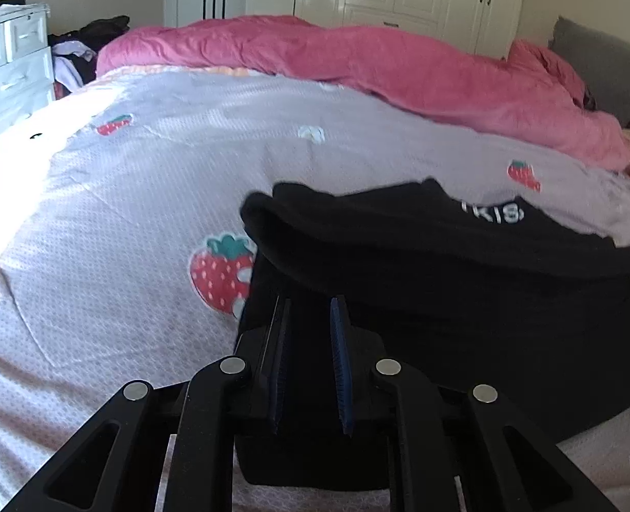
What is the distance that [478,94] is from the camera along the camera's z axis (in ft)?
1.447

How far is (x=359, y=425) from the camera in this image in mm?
66

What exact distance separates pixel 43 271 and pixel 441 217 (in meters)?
0.334

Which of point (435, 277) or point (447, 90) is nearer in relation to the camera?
point (435, 277)

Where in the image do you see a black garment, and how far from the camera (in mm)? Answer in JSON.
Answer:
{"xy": [465, 294], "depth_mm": 196}

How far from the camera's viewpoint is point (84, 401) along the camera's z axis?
0.120 metres

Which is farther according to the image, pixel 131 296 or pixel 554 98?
pixel 554 98

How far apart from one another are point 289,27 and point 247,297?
795 millimetres

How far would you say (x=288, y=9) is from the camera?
193.5cm

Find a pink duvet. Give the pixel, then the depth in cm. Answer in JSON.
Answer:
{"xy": [388, 63], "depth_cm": 49.7}

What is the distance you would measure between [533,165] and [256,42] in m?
0.610

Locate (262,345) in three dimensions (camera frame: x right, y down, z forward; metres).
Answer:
(-0.015, 0.027, 0.090)

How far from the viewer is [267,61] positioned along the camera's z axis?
561mm

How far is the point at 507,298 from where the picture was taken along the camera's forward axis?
19.9 cm

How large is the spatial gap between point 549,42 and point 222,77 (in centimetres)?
222.7

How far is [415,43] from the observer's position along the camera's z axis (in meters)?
0.480

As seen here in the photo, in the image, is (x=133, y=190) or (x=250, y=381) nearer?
(x=250, y=381)

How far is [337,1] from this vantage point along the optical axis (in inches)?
74.62

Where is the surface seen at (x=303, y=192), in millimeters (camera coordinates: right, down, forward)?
(-9, -47, 233)

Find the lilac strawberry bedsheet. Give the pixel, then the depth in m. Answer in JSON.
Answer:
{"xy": [132, 222], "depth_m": 0.225}
